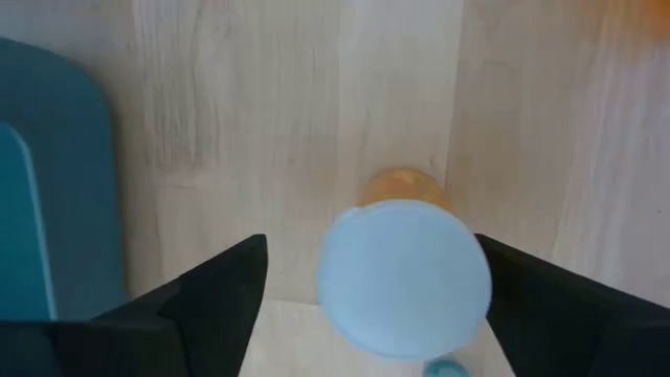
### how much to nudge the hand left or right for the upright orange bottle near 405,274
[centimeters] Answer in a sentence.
My estimate is 0.7 centimetres to the right.

